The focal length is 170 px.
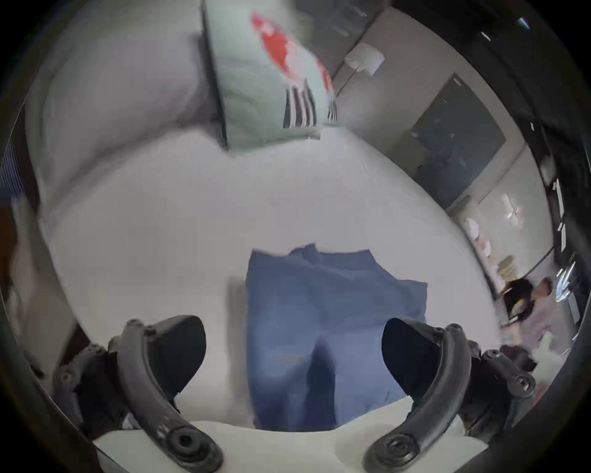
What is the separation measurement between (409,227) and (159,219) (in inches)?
21.21

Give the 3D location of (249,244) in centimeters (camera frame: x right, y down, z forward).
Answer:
(-5.1, 0.9, 18.9)

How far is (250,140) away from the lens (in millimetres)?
287

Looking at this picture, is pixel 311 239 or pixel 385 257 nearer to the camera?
pixel 311 239

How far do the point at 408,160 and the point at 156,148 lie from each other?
2104 mm

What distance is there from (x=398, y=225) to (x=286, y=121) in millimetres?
360

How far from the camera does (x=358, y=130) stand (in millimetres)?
2244

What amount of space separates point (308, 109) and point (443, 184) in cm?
308.8

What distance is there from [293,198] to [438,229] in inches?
28.07

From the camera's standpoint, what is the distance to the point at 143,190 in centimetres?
16.2

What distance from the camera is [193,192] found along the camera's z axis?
0.639 ft

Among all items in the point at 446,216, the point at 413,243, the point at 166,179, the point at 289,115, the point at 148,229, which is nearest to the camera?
the point at 148,229

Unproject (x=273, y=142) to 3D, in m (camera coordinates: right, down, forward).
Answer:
(-0.048, -0.202, 0.343)

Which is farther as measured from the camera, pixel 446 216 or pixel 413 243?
pixel 446 216

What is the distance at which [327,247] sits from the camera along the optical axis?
0.775 feet

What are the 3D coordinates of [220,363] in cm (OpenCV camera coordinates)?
(-6.2, 10.5, 11.0)

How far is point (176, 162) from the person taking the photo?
0.210 m

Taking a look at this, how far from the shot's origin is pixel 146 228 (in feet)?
0.464

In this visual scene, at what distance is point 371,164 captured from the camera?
2.178ft

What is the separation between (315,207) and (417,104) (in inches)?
113.90

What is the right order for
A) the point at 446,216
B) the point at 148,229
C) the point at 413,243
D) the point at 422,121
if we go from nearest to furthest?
the point at 148,229, the point at 413,243, the point at 446,216, the point at 422,121

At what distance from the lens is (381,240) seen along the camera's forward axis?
12.14 inches

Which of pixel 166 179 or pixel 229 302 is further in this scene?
pixel 166 179
